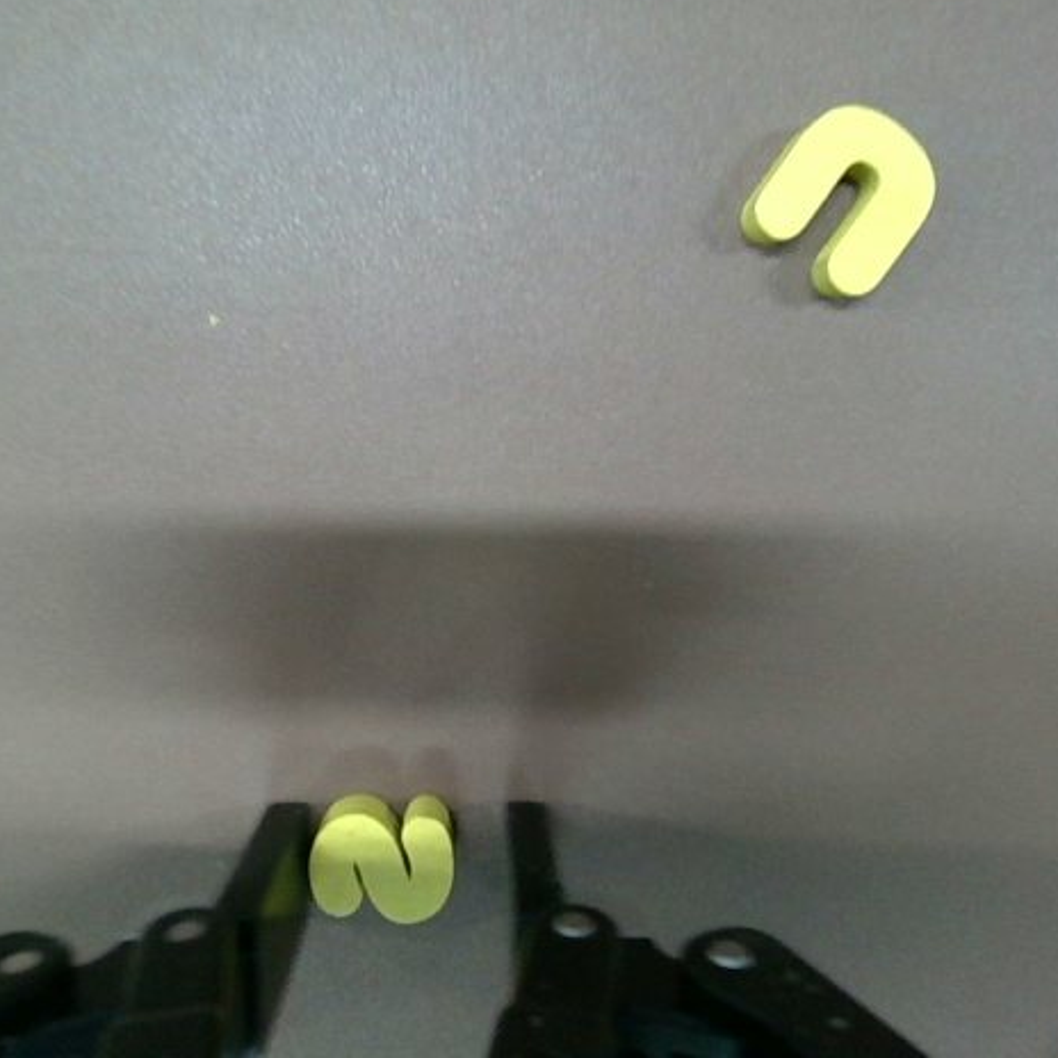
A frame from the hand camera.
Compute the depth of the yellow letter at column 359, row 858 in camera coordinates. 15 cm
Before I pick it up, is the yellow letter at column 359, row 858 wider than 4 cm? no
